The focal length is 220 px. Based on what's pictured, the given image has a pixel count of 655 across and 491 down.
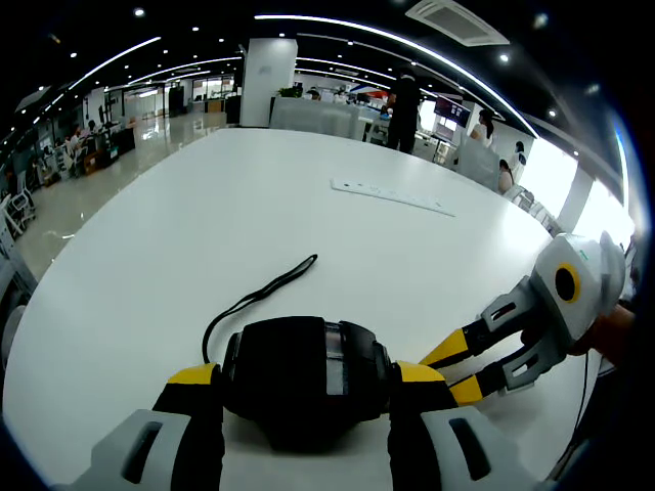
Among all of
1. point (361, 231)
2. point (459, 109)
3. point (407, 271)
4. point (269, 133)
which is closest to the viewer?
point (407, 271)

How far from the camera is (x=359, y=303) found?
0.672 ft

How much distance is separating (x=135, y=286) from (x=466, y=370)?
34.4 centimetres

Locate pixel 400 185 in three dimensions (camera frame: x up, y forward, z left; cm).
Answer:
(18.6, 48.7, -20.8)

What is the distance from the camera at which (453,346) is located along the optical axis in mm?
137

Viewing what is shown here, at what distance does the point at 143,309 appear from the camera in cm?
15.1

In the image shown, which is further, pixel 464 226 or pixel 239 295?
pixel 464 226

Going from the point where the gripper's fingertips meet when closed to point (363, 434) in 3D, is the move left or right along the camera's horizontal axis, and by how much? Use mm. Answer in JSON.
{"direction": "right", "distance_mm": 30}

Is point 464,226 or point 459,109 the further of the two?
point 459,109

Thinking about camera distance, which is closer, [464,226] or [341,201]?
[341,201]

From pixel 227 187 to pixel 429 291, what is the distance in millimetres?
344

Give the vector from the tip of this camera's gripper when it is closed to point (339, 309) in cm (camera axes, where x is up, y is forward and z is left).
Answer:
(1.4, 8.1, -1.7)

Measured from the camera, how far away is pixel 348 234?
28.6 cm

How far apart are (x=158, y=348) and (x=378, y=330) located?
19.2 cm

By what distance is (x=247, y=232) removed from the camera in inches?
10.02

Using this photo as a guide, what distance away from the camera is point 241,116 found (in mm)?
3846

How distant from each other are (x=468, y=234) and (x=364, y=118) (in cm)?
356.1

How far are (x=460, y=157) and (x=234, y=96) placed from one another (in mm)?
4984

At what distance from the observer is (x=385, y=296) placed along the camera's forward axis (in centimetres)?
21.6

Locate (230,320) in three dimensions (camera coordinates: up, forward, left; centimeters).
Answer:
(-5.0, 16.8, 7.2)

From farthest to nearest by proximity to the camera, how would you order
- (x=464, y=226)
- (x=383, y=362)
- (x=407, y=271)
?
(x=464, y=226)
(x=407, y=271)
(x=383, y=362)

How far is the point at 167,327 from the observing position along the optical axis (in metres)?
0.147

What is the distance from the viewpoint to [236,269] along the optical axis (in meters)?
0.209

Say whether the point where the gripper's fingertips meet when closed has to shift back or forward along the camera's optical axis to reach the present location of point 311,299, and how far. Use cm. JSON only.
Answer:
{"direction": "forward", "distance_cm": 8.4}

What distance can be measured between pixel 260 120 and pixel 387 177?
15.500 ft

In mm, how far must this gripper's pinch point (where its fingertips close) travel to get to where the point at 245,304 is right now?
96

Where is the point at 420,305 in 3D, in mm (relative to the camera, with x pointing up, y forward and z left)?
(-49, 214, -112)
